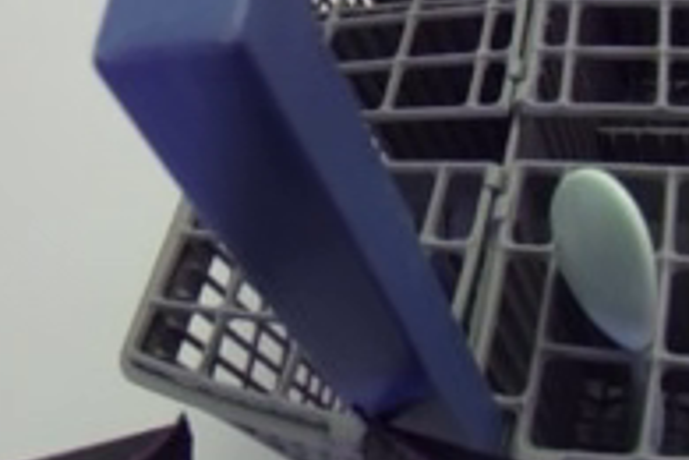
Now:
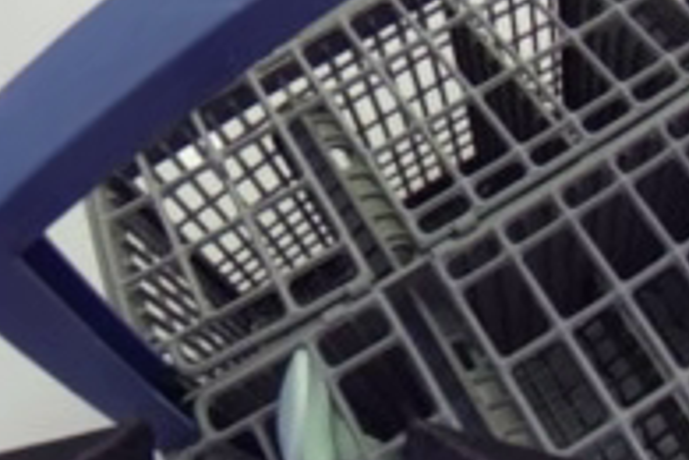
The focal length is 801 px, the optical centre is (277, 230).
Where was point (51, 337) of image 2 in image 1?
moved
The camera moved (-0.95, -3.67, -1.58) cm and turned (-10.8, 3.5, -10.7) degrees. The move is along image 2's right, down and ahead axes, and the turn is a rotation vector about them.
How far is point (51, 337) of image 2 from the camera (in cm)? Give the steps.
In image 1: it moved, so can't triangulate
Depth by eye ≈ 11.8 cm
